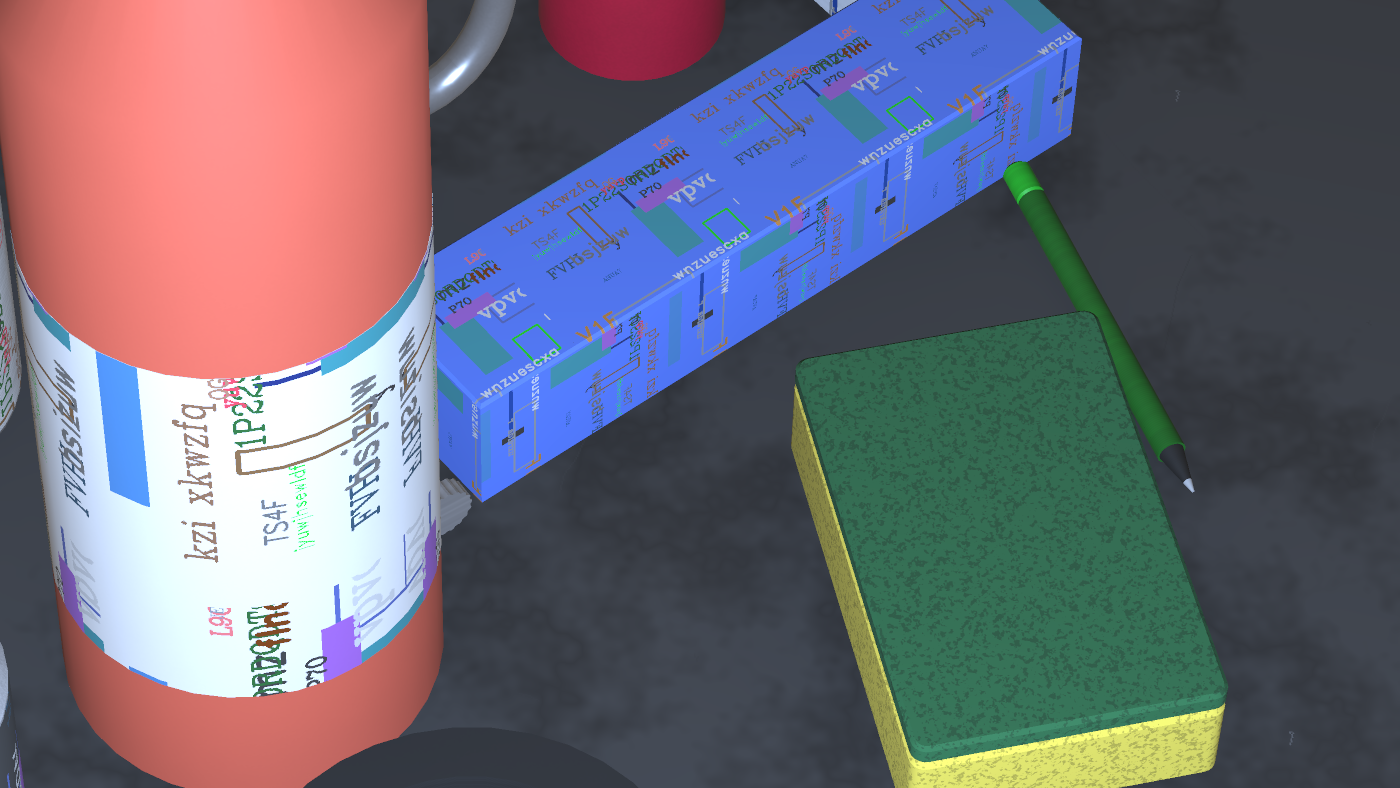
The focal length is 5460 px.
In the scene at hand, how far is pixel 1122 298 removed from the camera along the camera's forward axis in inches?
52.40

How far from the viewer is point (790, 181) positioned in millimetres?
1302

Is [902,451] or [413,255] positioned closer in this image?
[413,255]

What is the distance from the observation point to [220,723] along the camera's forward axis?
3.984ft

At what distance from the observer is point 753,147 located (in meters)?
1.308

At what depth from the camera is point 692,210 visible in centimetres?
129.6

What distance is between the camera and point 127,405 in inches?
44.40

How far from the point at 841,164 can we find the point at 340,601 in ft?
0.624

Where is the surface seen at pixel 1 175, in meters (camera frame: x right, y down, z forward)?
(-0.172, -0.054, 1.347)

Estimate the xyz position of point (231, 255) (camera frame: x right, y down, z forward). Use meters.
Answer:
(-0.093, -0.027, 1.083)

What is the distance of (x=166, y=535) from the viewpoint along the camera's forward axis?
3.807 feet

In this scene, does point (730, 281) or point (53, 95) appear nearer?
point (53, 95)

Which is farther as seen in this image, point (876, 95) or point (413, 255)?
point (876, 95)

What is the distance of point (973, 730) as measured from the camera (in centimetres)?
121.4

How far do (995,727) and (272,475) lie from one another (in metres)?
0.180

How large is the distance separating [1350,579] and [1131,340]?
0.279ft

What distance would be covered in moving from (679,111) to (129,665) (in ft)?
0.676
